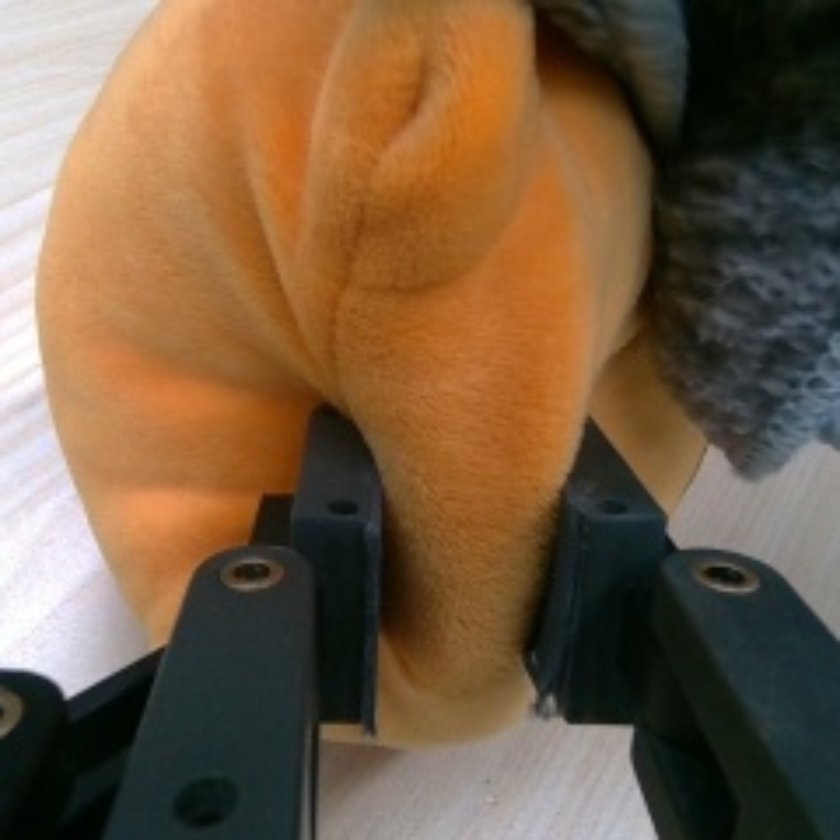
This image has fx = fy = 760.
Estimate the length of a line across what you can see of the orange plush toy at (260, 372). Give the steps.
Actual span ≈ 8.6 cm
Edge pixels: (47, 372), (652, 372)
Span in pixels = 652 - 47 = 605 px
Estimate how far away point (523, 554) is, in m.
0.083
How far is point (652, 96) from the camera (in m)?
0.082
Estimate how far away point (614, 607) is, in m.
0.078
